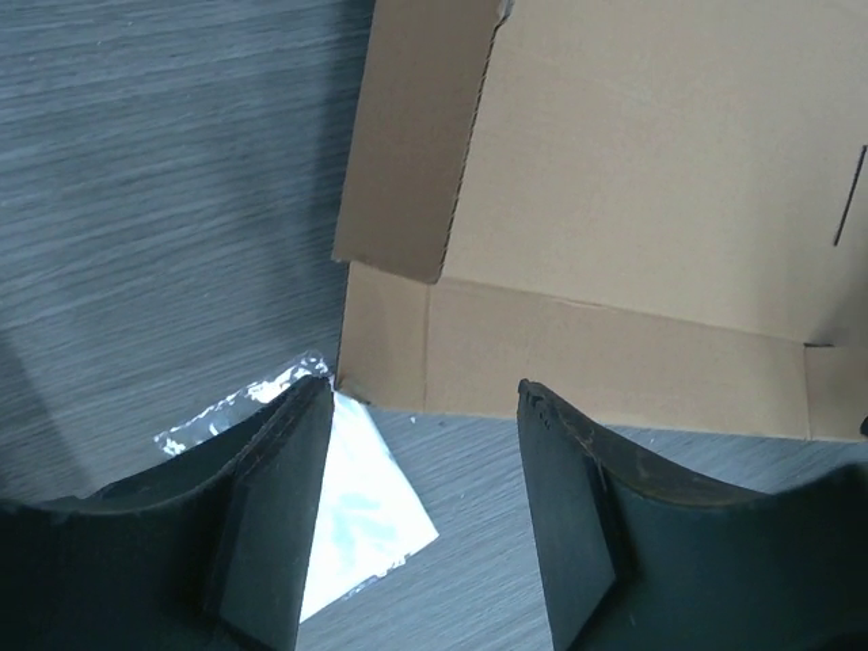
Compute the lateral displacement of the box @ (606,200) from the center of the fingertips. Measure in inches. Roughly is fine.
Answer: 3 inches right.
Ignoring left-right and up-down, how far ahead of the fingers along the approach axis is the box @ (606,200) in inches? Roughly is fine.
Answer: 5 inches.
